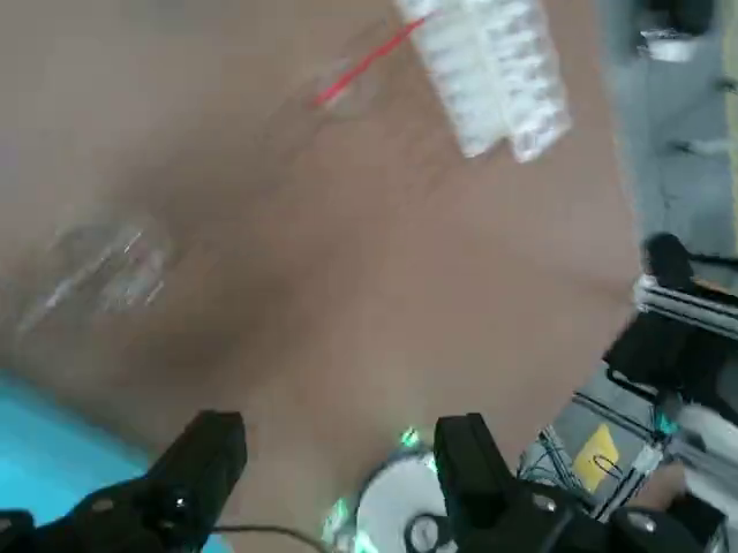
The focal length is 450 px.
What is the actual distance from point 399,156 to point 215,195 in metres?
0.22

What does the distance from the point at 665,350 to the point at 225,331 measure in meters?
1.84

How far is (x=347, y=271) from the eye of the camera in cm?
54.3

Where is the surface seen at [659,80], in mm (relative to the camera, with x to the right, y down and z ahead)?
(1290, -908, 1992)

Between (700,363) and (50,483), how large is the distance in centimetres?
199.6

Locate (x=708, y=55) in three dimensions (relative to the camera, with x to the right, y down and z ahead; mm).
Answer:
(1623, -1090, 2141)

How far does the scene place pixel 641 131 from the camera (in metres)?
2.03

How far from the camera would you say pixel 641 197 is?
7.134ft

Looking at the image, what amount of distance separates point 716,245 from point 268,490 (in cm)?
320.5

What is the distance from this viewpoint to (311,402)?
0.57 meters

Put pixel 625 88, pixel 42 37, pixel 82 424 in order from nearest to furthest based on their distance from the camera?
pixel 42 37 < pixel 82 424 < pixel 625 88

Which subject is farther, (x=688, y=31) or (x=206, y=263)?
(x=688, y=31)

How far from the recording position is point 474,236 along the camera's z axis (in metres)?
0.64

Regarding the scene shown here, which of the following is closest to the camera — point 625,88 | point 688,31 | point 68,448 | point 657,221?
point 68,448

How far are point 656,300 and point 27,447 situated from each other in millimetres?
1015

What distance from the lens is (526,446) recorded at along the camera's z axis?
0.87 meters

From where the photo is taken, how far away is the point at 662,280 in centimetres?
161.5

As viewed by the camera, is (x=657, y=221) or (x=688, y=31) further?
(x=657, y=221)

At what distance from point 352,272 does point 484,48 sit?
0.917 feet

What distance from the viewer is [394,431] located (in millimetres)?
662

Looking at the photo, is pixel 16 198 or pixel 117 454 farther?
pixel 117 454

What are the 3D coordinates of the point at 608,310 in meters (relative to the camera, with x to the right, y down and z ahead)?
(0.470, 0.059, 0.884)

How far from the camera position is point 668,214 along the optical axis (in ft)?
7.72
